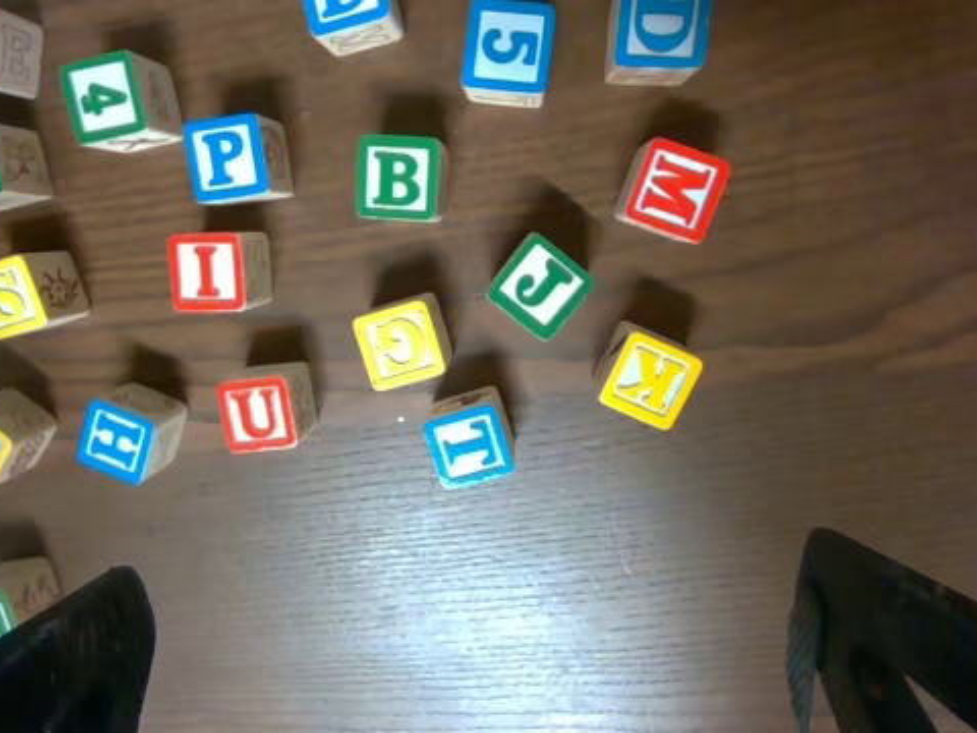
[INFO] L/R of the blue-framed block at (491, 43) w.r.t. gripper: Right
[INFO] the blue-framed block at (491, 43) depth value: 23.2 cm
[INFO] the green-faced cube at (121, 94) forward offset from the jaw tips along the gripper's pointing direction: 19.6 cm
[INFO] the yellow block at (646, 393) forward distance from tips along the gripper's pointing direction: 15.2 cm
